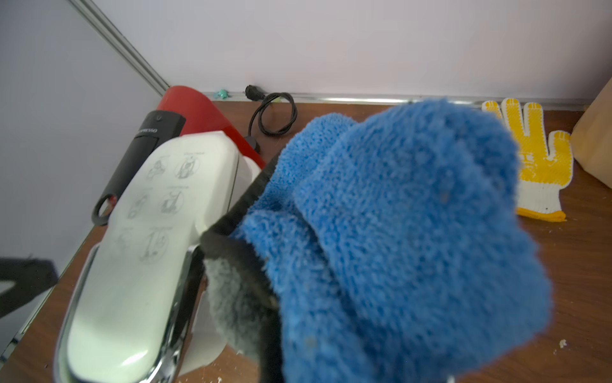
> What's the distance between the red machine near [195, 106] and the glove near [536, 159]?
543 millimetres.
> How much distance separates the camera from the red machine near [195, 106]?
321 millimetres.
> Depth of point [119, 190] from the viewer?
242 millimetres.
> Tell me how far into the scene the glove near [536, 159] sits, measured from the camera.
346 millimetres.
